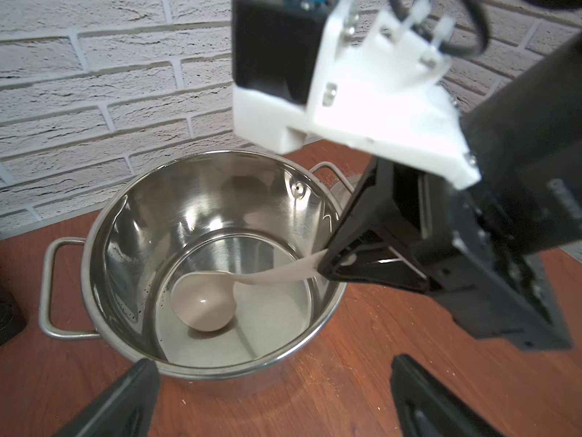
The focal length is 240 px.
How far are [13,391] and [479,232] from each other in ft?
1.582

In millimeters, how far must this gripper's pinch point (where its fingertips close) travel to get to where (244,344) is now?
265

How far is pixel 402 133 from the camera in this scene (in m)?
0.091

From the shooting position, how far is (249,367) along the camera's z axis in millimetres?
174

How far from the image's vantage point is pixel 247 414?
11.30 inches

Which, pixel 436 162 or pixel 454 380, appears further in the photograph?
pixel 454 380

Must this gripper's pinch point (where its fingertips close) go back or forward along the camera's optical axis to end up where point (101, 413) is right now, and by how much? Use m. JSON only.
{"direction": "back", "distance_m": 0.032}

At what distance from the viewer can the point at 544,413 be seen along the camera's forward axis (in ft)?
1.086

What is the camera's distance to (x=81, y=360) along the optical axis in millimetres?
298

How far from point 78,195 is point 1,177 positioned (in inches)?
3.94

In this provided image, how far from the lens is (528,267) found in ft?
0.350

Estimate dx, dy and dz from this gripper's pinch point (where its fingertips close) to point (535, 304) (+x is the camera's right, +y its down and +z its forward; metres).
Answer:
(0.096, -0.023, 0.002)

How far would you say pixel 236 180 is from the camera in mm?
356

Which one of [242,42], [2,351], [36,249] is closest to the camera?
[242,42]

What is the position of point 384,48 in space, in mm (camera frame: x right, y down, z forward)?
(32, -55, 88)

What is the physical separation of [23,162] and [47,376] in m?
0.315

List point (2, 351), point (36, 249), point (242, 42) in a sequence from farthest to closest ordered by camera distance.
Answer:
point (36, 249) → point (2, 351) → point (242, 42)

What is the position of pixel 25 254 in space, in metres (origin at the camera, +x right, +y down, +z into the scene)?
(-0.441, 0.056, 0.378)

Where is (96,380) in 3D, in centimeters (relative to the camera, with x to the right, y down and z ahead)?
(-24.4, 19.0, 28.7)

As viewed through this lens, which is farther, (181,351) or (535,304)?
(181,351)

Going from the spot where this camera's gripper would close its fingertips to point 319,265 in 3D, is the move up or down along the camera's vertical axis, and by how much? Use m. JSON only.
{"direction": "up", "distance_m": 0.020}

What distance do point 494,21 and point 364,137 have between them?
2.201 feet

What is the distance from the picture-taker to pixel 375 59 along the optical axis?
0.090m

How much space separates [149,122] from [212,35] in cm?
18.3

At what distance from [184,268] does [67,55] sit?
330 millimetres

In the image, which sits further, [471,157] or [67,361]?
[67,361]

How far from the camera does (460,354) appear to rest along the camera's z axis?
362 mm
